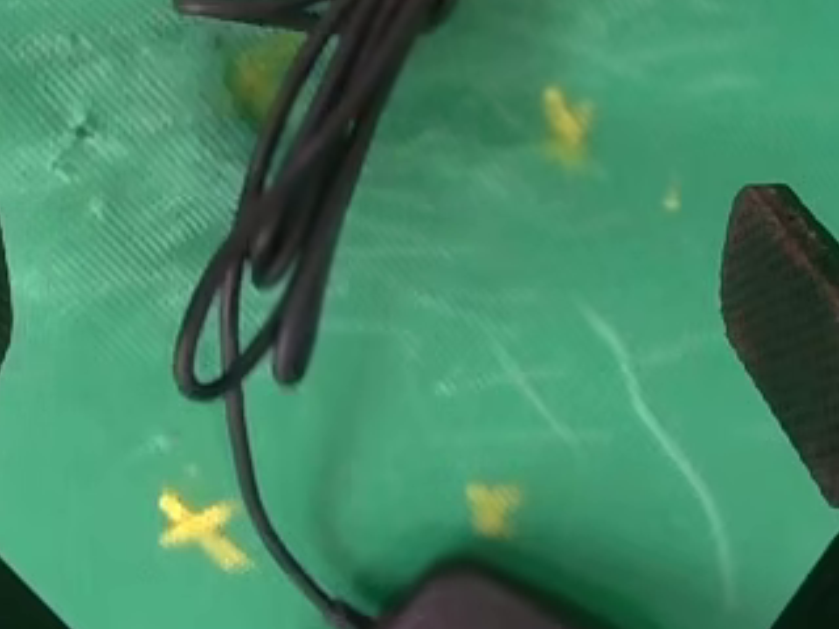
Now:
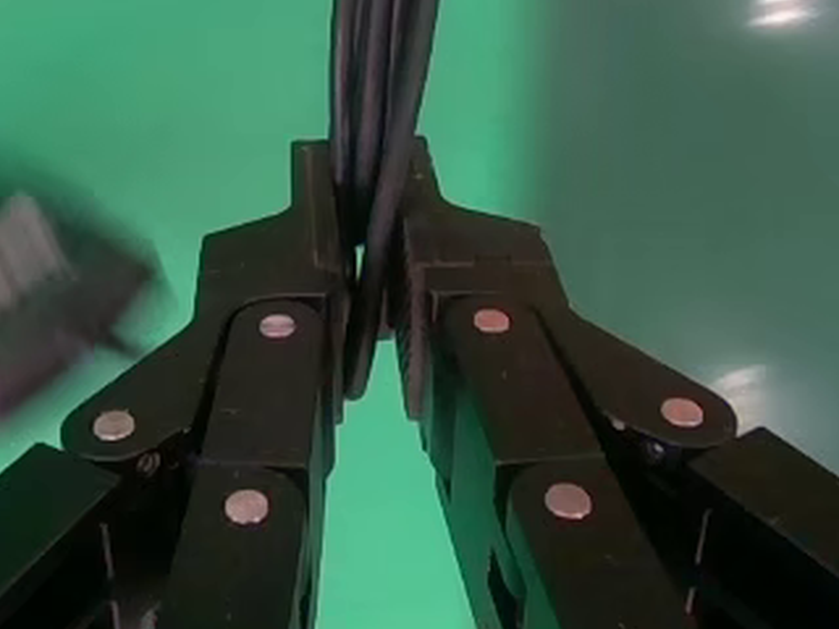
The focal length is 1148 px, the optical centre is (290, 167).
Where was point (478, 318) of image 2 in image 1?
on the gripper
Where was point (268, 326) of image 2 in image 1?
on the gripper
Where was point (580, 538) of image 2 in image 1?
on the gripper
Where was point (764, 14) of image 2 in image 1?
out of view
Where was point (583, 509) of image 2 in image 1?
on the gripper
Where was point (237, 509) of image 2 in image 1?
on the gripper
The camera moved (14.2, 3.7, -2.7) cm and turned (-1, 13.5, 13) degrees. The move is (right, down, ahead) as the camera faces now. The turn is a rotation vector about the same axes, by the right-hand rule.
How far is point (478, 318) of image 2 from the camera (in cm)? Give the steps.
In image 1: it moves with the camera, so can't triangulate
Estimated depth ≈ 11.5 cm
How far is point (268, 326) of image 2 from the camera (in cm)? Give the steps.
In image 1: it moves with the camera, so can't triangulate
Estimated depth ≈ 11.7 cm
